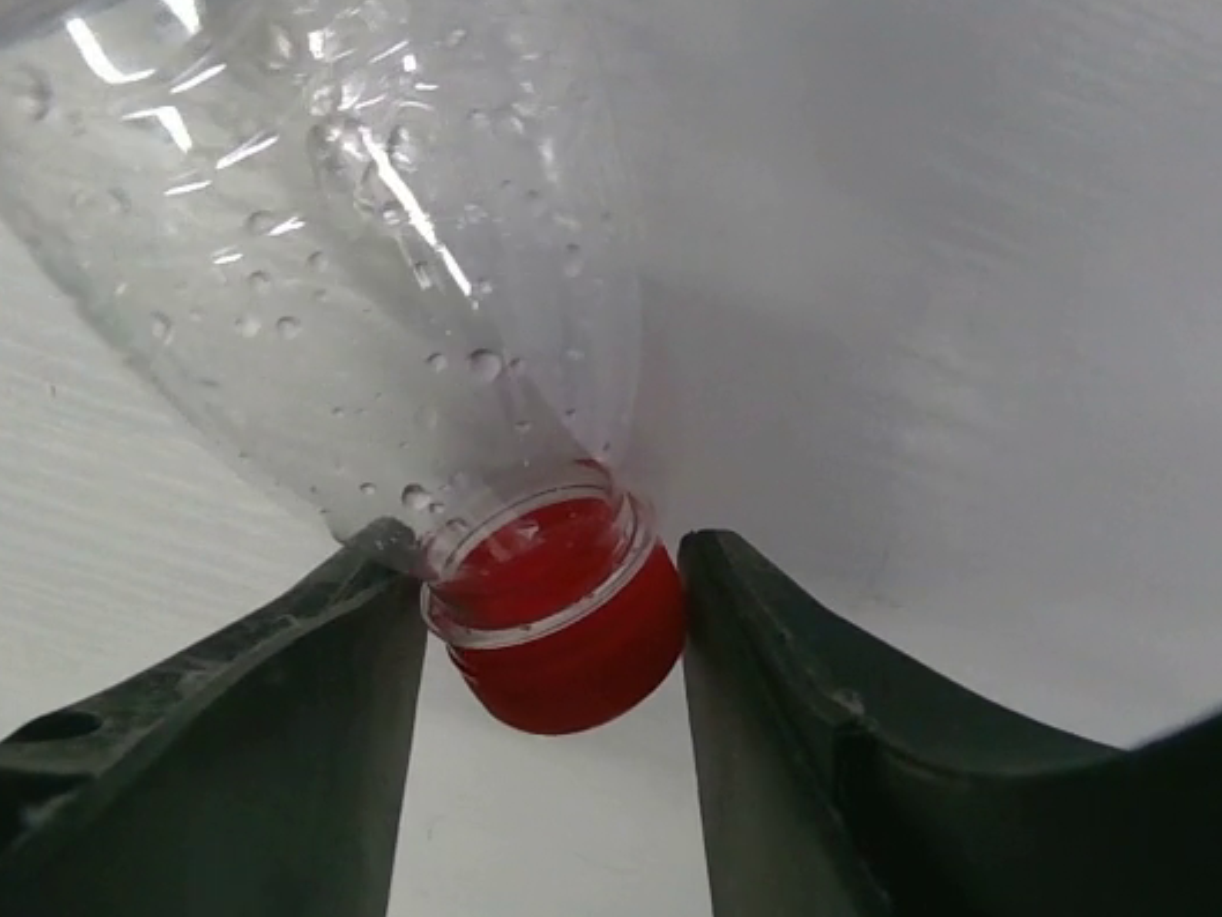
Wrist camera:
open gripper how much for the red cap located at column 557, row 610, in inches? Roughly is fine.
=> 1 inch
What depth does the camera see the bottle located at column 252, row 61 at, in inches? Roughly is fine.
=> 4 inches
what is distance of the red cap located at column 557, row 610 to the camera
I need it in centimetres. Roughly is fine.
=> 12 centimetres
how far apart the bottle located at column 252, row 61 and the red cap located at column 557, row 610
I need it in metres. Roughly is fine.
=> 0.07 metres
